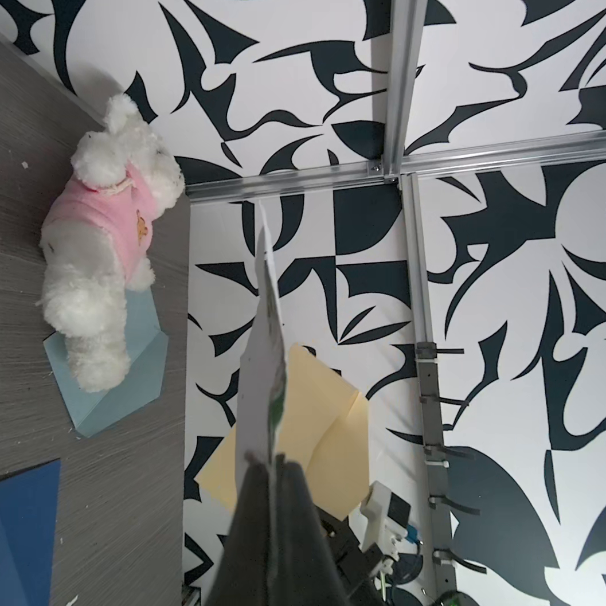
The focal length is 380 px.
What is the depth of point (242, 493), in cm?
8.1
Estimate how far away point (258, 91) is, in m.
0.542
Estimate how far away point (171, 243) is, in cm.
71.7
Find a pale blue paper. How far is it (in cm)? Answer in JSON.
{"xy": [94, 409], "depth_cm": 48.2}
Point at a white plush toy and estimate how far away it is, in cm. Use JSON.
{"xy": [125, 185], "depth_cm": 40.9}
